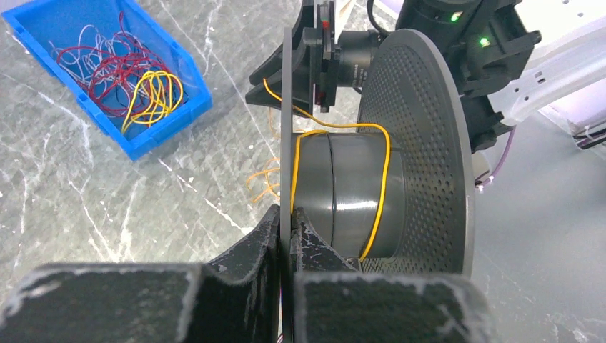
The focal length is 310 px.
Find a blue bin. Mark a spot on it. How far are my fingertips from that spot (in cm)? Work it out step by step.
Where the fingertips would meet: at (289, 209), depth ≈ 14.9 cm
Blue bin: at (45, 21), depth ≈ 44.2 cm
Ahead = object depth - fingertip depth = 44.2 - 14.9 = 29.3 cm
Right of the fingertips ≈ -36.6 cm
Down from the fingertips ≈ -23.8 cm
Distance = √(ahead² + right² + down²) = √(29.3² + (-36.6)² + (-23.8)²) = 52.6 cm
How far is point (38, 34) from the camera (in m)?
0.447
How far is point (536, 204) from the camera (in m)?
0.602
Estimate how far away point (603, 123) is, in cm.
65.0
